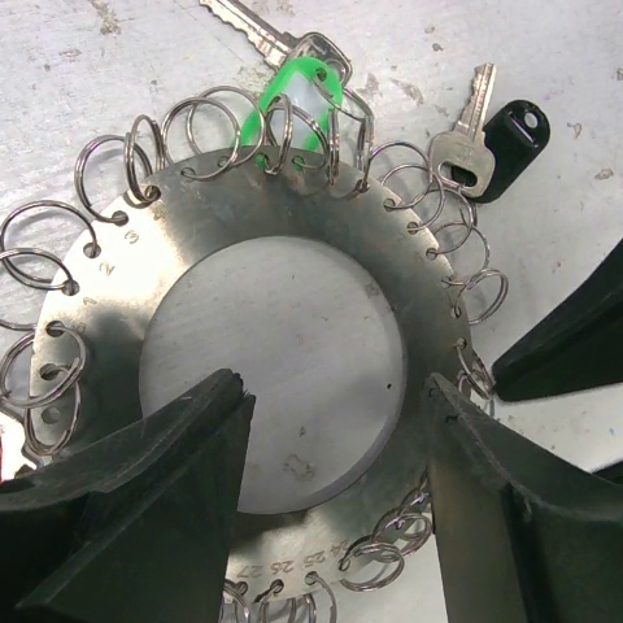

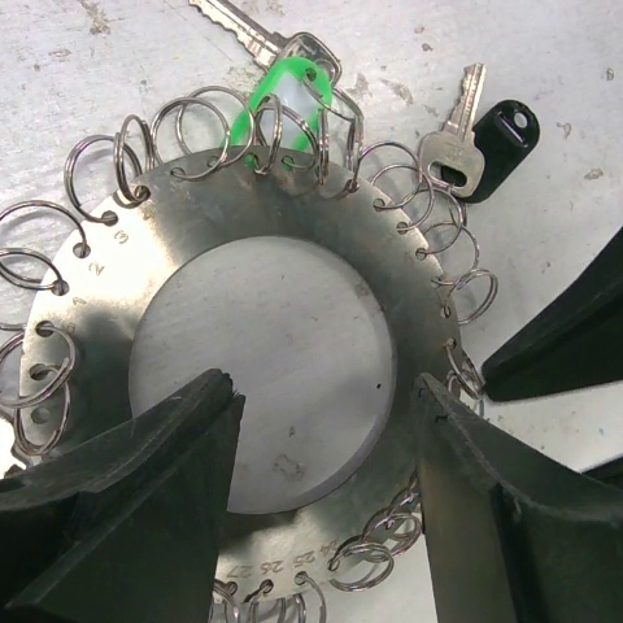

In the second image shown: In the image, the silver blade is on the right.
